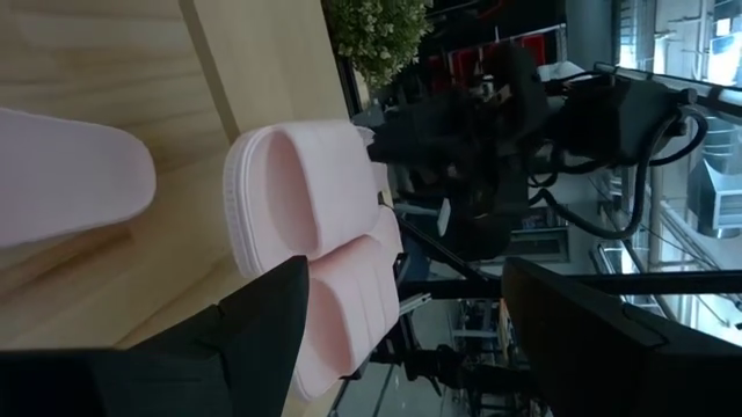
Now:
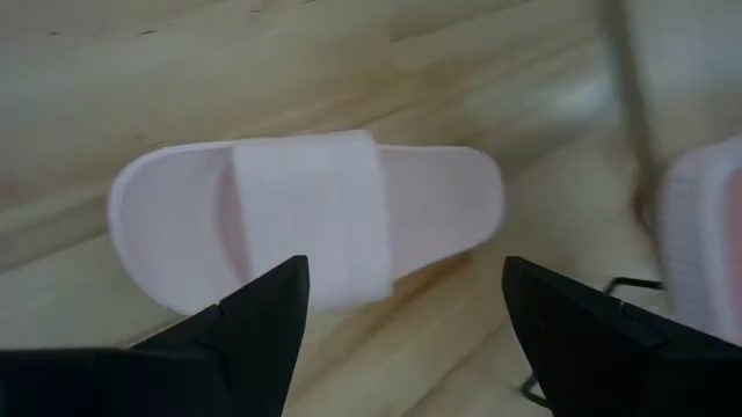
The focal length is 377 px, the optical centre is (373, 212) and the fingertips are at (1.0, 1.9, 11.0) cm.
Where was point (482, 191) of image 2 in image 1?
[129, 169]
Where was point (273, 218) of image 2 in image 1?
out of view
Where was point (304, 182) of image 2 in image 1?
out of view
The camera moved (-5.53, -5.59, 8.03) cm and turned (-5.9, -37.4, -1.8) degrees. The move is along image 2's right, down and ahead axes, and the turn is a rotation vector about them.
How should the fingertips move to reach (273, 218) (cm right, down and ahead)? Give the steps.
In image 1: out of view, so can't triangulate
Depth ≈ 17.6 cm
Right of the camera = (x - centre x) × depth / focal length = (273 - 373) × 17.6 / 377 = -4.7 cm
Down from the camera = (y - centre y) × depth / focal length = (218 - 212) × 17.6 / 377 = 0.3 cm
From the fingertips = (right, down, depth) - fingertips = (-4.7, 0.3, 17.6) - (1.0, 1.9, 11.0) = (-5.7, -1.6, 6.6) cm
Is that point where the fingertips would close? no
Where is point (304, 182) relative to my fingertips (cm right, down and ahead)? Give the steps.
In image 1: out of view, so can't triangulate
Depth ≈ 18.1 cm
Right of the camera = (x - centre x) × depth / focal length = (304 - 373) × 18.1 / 377 = -3.3 cm
Down from the camera = (y - centre y) × depth / focal length = (182 - 212) × 18.1 / 377 = -1.4 cm
From the fingertips = (right, down, depth) - fingertips = (-3.3, -1.4, 18.1) - (1.0, 1.9, 11.0) = (-4.3, -3.3, 7.1) cm
Is that point where the fingertips would close? no
